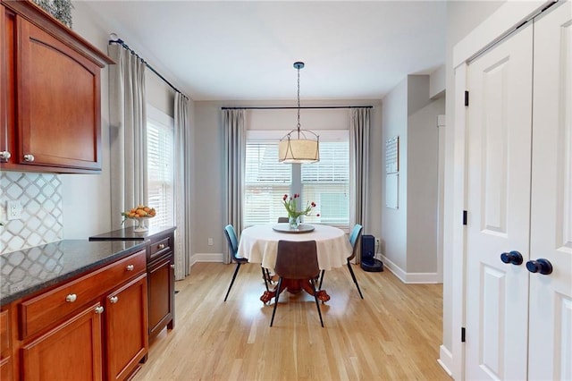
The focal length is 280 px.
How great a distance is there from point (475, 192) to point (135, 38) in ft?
10.7

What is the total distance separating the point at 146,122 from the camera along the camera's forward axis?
114 inches

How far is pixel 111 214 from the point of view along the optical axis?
8.25 ft

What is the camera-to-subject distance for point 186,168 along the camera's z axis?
13.8ft

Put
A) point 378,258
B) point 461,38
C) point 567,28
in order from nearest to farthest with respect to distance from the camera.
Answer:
point 567,28 → point 461,38 → point 378,258

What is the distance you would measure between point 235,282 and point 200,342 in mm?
1454

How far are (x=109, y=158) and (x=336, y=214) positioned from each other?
11.4 ft

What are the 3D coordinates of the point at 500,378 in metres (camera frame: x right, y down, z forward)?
(1.19, 1.04, 1.53)

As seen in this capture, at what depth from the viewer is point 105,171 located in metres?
2.47

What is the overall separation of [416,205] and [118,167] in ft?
11.7

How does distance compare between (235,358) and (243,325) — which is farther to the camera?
(243,325)

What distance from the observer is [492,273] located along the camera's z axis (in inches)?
62.3

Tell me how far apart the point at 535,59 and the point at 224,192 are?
4.11 m

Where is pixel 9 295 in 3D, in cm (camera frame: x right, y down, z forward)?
(-103, 39, 102)

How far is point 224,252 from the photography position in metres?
4.66

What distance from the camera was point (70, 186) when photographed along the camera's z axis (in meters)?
2.08

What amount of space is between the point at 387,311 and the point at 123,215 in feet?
8.89

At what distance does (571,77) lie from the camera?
45.9 inches

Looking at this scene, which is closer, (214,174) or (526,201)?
(526,201)

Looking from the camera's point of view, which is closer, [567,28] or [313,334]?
[567,28]

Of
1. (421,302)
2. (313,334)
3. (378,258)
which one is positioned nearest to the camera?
(313,334)

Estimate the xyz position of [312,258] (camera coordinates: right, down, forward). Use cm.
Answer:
(25, 64, 260)

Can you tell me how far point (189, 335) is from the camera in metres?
2.46
